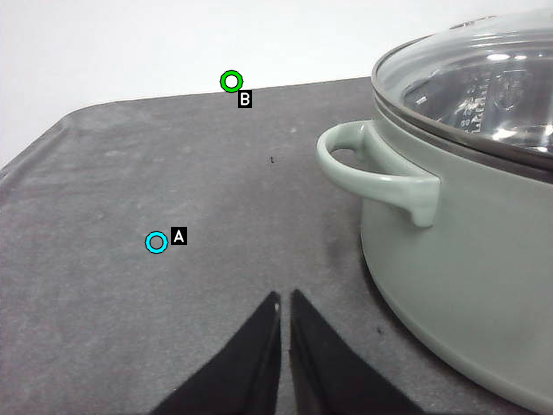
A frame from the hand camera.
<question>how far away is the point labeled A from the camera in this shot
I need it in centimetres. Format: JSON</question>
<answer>{"result_cm": 36.9}</answer>
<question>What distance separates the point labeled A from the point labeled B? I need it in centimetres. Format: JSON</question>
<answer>{"result_cm": 43.2}</answer>
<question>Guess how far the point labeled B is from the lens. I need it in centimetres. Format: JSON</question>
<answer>{"result_cm": 71.6}</answer>
